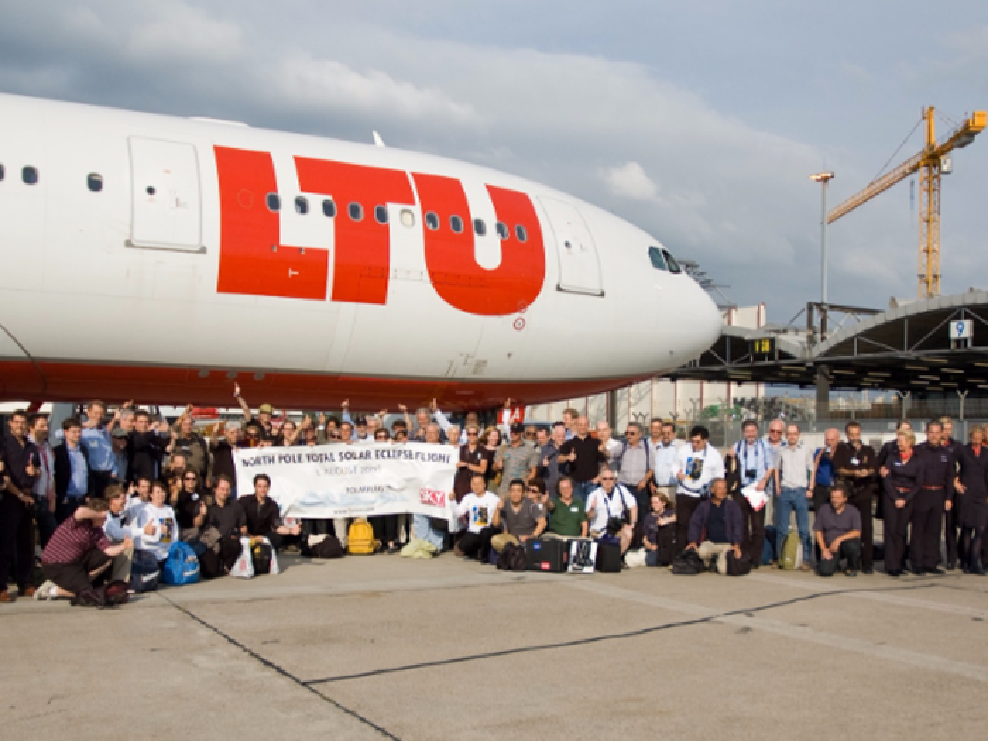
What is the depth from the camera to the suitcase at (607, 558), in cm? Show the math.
Edge pixels: (609, 540), (609, 572)
True span parallel to the image plane ≈ 37.0 cm
Span in the image = 572 − 540 = 32 px
Focal length ≈ 940 px
Depth = focal length × true span ÷ span in the image = 940 × 37.0 ÷ 32 = 1086.9 cm
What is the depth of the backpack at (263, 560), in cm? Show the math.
Edge pixels: (260, 541), (263, 574)
True span parallel to the image plane ≈ 36.8 cm
Span in the image = √((263 − 260)² + (574 − 541)²) = 33 px
Depth = focal length × true span ÷ span in the image = 940 × 36.8 ÷ 33 = 1048.2 cm
